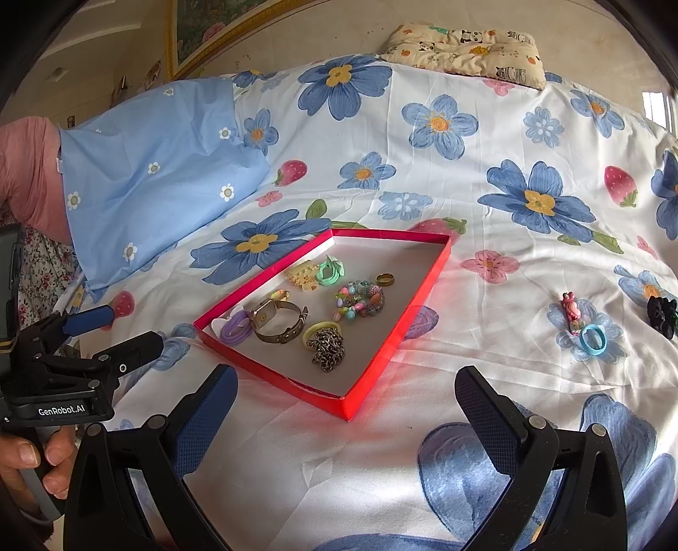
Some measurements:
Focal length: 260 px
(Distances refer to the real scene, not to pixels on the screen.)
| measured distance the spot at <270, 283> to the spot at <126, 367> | 25.3 centimetres. |
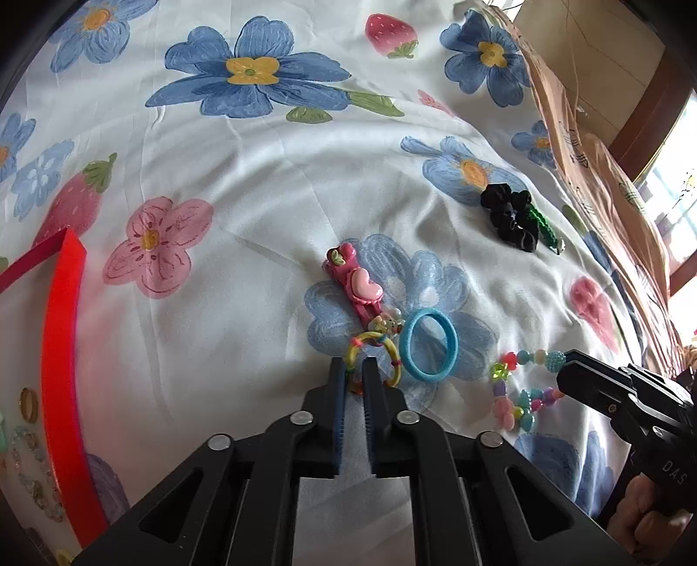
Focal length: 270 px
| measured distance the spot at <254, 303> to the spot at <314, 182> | 9.9 centimetres. |
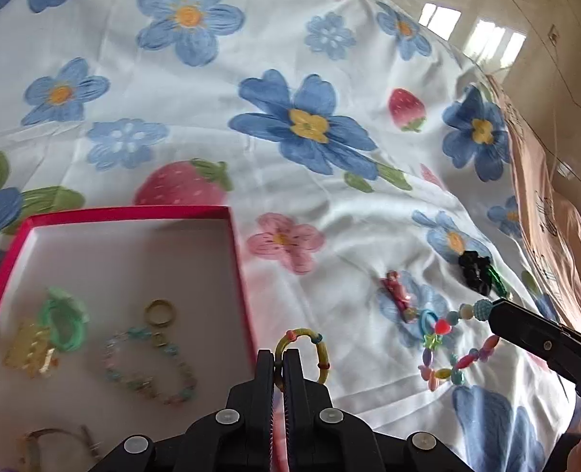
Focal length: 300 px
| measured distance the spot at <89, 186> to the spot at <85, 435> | 27.7 centimetres. |
